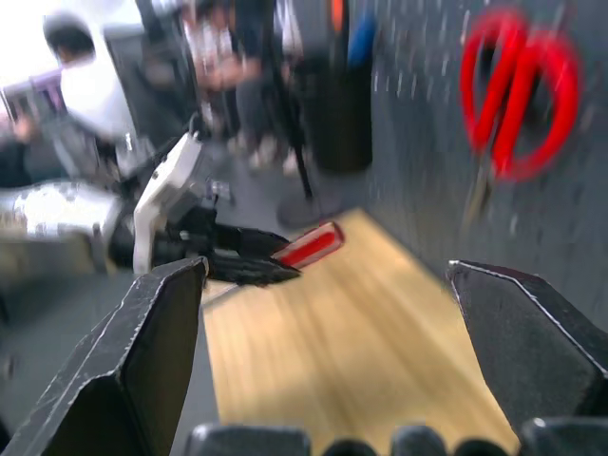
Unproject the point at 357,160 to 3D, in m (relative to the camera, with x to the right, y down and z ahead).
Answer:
(0.063, -0.073, 0.401)

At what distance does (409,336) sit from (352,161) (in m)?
0.194

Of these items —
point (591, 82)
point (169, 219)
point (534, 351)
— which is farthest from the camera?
point (169, 219)

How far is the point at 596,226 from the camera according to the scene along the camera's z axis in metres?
0.232

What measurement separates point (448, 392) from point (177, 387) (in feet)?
1.049

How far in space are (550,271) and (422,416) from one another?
0.158 m

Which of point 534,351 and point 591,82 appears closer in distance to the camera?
point 534,351

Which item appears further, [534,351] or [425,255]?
[425,255]

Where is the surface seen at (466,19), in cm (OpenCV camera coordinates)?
(12.2, -15.1, 26.9)

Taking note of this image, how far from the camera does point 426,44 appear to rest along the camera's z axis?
0.320 meters

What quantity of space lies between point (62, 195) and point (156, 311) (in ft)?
0.973

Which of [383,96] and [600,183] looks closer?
[600,183]

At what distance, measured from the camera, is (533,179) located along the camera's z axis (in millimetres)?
263

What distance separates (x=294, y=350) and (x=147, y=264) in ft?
0.643

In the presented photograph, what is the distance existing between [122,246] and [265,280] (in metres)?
0.122

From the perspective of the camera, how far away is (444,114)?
0.332 metres

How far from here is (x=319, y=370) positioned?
0.379 metres

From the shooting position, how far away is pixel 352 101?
13.73 inches

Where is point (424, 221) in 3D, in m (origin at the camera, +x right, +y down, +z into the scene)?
(0.148, -0.007, 0.442)

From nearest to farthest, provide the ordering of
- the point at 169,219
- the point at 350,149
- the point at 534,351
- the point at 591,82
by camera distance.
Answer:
the point at 534,351 → the point at 591,82 → the point at 169,219 → the point at 350,149

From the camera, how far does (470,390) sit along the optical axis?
0.326 m

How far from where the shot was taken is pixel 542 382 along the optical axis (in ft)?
0.225

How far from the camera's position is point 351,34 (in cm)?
34.8
